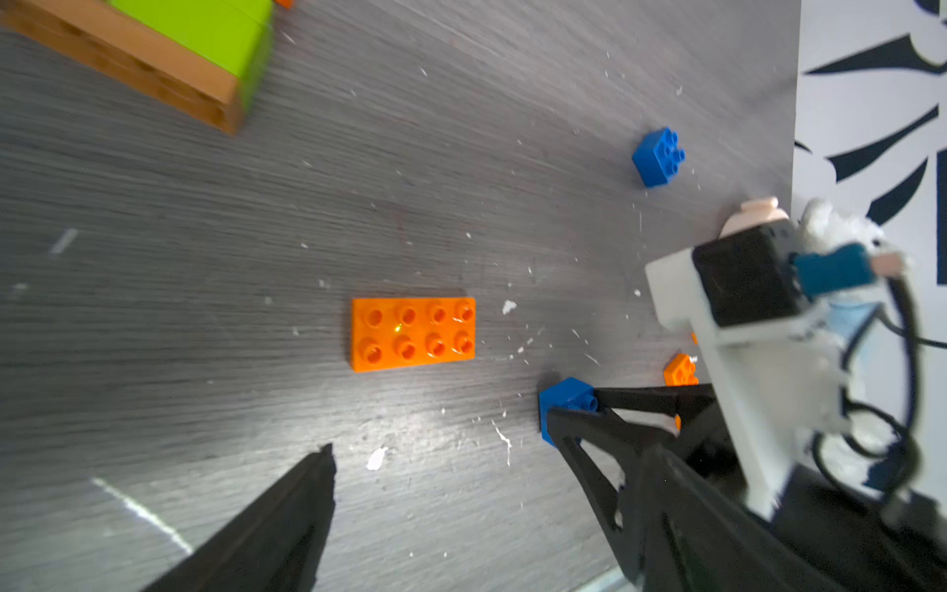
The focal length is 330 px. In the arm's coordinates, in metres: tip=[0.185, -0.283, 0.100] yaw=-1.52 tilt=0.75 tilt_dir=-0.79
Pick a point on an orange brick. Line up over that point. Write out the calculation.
Orange brick: pixel (406, 331)
Where the gripper would land: (381, 394)
Error right in the picture ~ 0.009 m
Error up in the picture ~ 0.030 m
Picture right, in the arm's axes = (cos(yaw), sin(yaw)) = (cos(-1.52), sin(-1.52)) = (0.051, -0.999)
Picture up, in the arm's axes = (-sin(yaw), cos(yaw)) = (0.999, 0.051)
Move = error right * picture right + error up * picture up = 0.009 * (0.051, -0.999) + 0.030 * (0.999, 0.051) = (0.030, -0.007) m
Target = tip + move = (0.185, -0.283) + (0.030, -0.007) = (0.215, -0.290) m
Distance to move = sqrt(0.030**2 + (-0.007)**2) = 0.031 m
Lined up before moving (within 0.02 m)? 0.031 >= 0.02, so no
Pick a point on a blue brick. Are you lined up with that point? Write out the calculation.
Blue brick: pixel (659, 157)
Where the gripper would land: (381, 394)
Error right in the picture ~ 0.218 m
Error up in the picture ~ 0.147 m
Picture right, in the arm's axes = (cos(yaw), sin(yaw)) = (cos(-1.52), sin(-1.52)) = (0.051, -0.999)
Picture up, in the arm's axes = (-sin(yaw), cos(yaw)) = (0.999, 0.051)
Move = error right * picture right + error up * picture up = 0.218 * (0.051, -0.999) + 0.147 * (0.999, 0.051) = (0.158, -0.210) m
Target = tip + move = (0.185, -0.283) + (0.158, -0.210) = (0.343, -0.493) m
Distance to move = sqrt(0.158**2 + (-0.210)**2) = 0.263 m
Lined up (within 0.02 m)? 0.263 >= 0.02, so no
